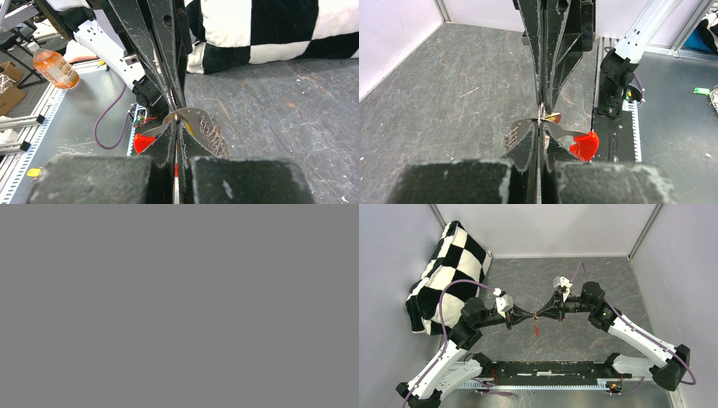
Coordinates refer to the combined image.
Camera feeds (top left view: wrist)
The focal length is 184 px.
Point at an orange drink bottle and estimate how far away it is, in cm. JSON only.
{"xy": [53, 68], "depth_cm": 67.1}
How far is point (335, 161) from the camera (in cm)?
39.2
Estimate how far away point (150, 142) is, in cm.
18.2
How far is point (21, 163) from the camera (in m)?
0.583
